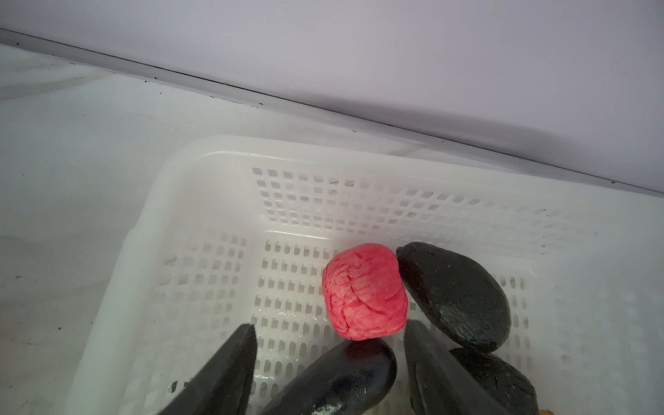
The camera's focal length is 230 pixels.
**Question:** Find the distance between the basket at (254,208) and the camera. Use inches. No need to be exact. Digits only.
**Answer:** 8

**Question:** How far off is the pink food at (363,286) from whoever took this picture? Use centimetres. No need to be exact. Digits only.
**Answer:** 16

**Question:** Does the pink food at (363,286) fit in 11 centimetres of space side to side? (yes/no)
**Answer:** Yes

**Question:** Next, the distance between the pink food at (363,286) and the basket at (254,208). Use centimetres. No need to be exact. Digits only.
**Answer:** 11

